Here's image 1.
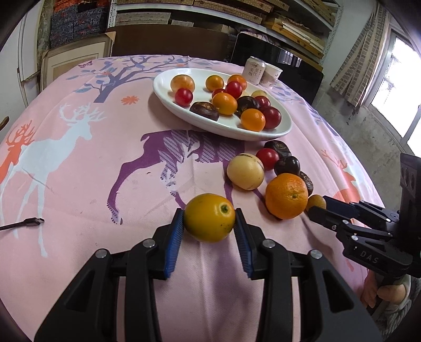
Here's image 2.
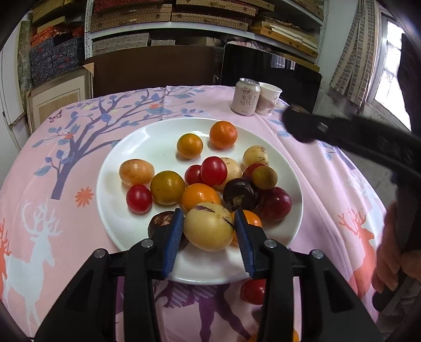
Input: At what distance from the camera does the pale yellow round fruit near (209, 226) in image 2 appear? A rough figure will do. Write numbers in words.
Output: Eleven centimetres.
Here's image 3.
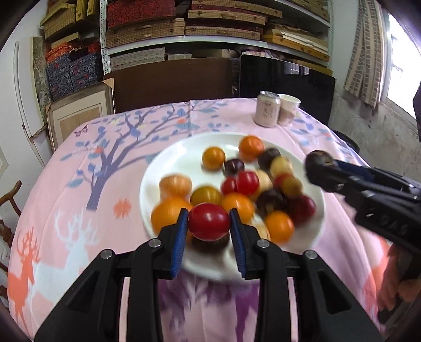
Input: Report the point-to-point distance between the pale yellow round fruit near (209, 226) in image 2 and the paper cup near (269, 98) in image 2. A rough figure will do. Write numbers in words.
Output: Forty centimetres.
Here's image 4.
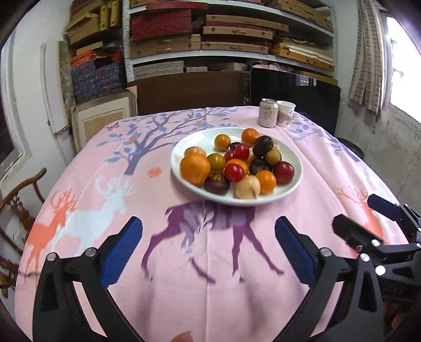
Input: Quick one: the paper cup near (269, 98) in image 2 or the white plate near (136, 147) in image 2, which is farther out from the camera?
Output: The paper cup.
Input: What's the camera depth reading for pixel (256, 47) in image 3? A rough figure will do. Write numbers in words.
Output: Ninety-one centimetres.
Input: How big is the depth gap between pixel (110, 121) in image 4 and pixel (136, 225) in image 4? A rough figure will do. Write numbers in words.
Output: Ninety-six centimetres.
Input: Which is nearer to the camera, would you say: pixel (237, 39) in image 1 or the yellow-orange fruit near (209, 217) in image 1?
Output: The yellow-orange fruit near (209, 217) in image 1.
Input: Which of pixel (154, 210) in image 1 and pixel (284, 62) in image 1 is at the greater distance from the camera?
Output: Pixel (284, 62) in image 1.
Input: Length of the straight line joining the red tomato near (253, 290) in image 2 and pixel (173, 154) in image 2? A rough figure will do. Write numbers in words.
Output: Twenty-one centimetres.
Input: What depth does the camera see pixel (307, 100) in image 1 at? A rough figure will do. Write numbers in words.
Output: One hundred twenty-nine centimetres.
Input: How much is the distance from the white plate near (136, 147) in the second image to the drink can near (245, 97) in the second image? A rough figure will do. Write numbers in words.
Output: Twenty-nine centimetres.
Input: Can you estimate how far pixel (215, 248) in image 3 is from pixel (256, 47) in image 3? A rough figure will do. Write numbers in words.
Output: One hundred thirty-four centimetres.
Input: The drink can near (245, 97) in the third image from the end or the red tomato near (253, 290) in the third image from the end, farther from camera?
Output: The drink can.
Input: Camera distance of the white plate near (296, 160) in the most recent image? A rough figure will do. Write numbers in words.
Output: Twenty-nine centimetres.
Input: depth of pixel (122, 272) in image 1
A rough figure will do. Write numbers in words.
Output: Six centimetres.
